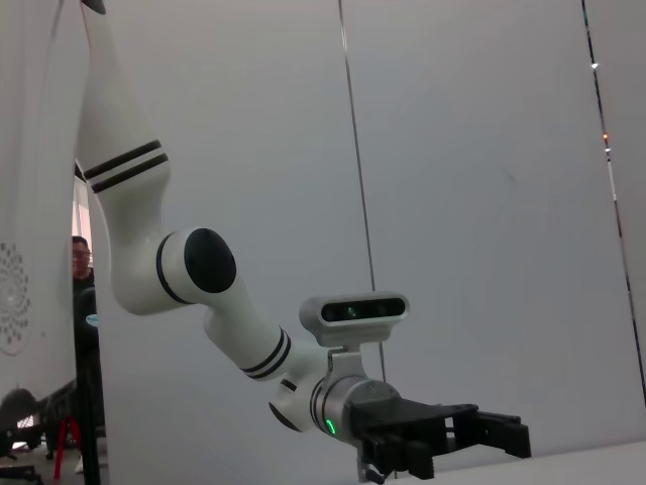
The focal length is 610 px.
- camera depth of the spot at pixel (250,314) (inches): 23.8
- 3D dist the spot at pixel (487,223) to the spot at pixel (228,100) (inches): 17.5
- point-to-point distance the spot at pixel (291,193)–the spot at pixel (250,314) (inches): 14.8
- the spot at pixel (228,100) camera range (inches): 37.6
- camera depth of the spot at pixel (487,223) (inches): 37.2
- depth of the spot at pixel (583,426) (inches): 37.0
